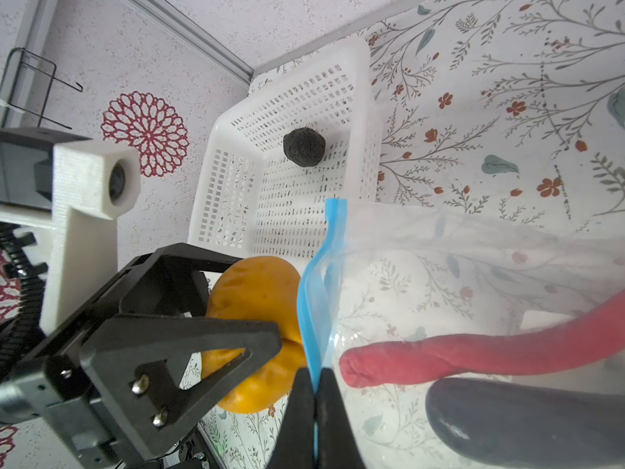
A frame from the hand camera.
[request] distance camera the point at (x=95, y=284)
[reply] 0.150 m
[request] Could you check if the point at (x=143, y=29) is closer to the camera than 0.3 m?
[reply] No
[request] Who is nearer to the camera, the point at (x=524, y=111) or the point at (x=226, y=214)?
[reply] The point at (x=524, y=111)
